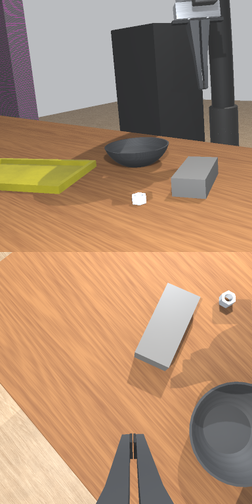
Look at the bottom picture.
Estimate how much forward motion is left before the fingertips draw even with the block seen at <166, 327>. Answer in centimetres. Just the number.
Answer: 12.7
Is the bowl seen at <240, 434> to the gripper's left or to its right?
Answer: right
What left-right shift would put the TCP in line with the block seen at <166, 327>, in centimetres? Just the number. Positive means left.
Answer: -4.6
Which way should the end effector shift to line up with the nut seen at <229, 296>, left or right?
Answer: right
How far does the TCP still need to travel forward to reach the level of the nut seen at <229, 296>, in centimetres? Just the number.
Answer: 16.2
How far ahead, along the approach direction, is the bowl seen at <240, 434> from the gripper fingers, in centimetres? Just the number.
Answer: 12.1
